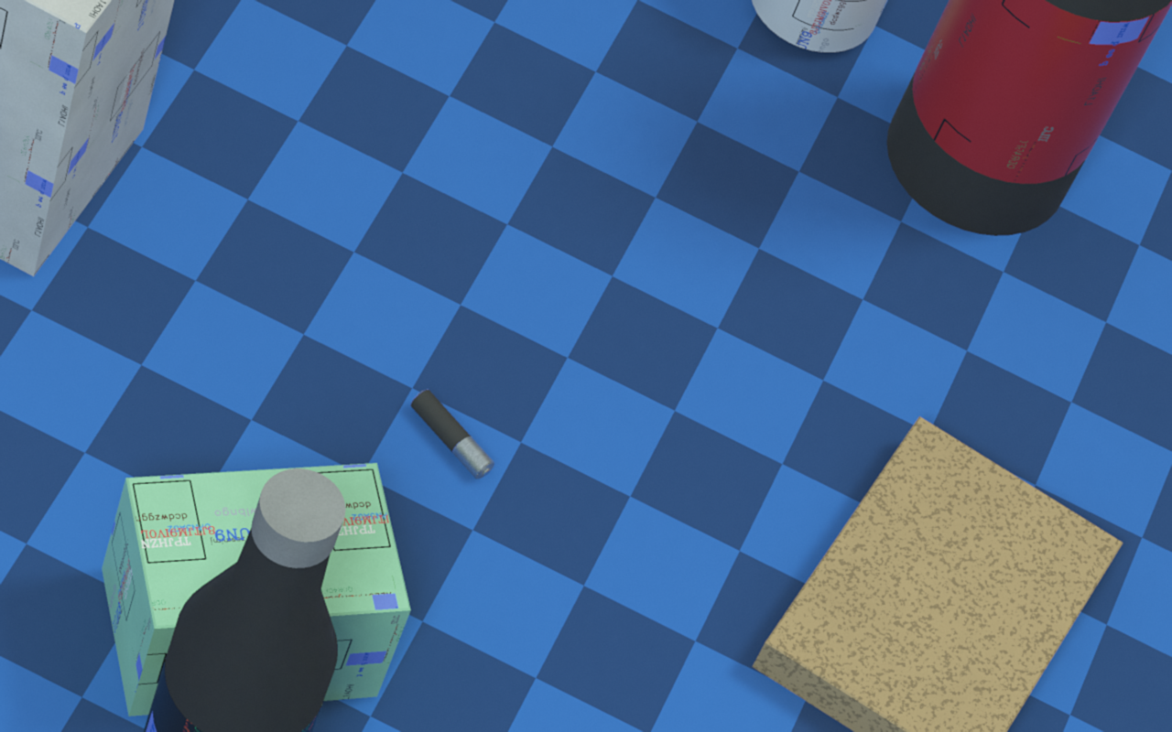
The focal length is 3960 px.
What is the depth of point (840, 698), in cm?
163.2
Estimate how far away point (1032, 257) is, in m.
1.814
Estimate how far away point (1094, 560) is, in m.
1.696
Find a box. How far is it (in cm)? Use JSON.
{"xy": [938, 596], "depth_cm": 166.6}
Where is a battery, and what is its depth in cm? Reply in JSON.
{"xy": [452, 434], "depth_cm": 166.8}
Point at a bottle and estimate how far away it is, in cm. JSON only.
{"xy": [259, 623], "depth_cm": 139.6}
